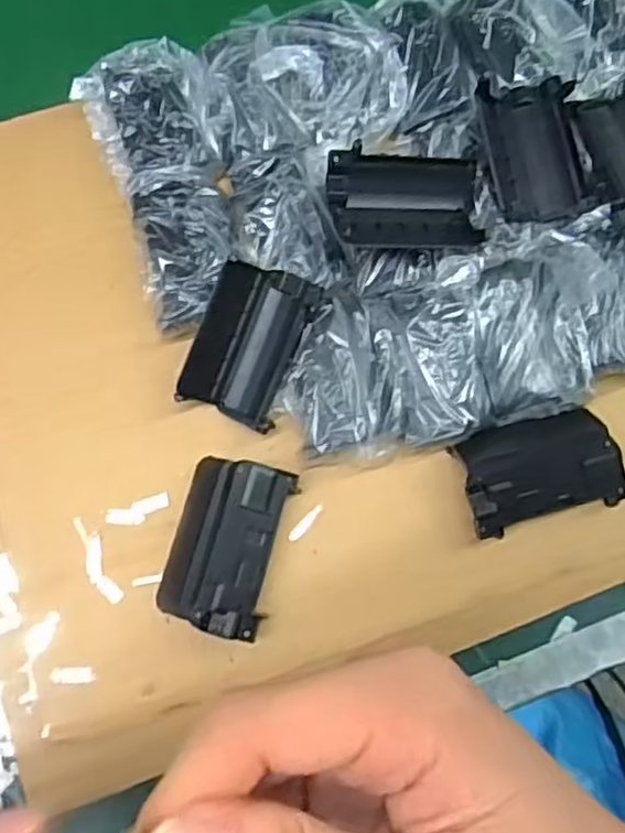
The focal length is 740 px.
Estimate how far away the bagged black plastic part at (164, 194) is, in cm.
37.4
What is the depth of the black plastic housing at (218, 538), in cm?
32.1
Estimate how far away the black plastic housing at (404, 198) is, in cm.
34.7
